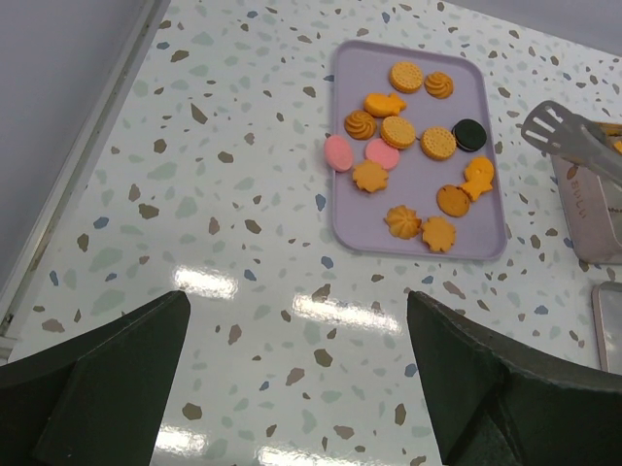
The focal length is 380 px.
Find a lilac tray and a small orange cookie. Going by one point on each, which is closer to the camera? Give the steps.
Lilac tray: at (363, 63), depth ≈ 52.8 cm
Small orange cookie: at (398, 133), depth ≈ 47.5 cm
Depths: 47.5 < 52.8
Answer: small orange cookie
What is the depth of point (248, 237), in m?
0.419
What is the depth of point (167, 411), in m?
0.351
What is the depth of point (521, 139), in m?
0.536
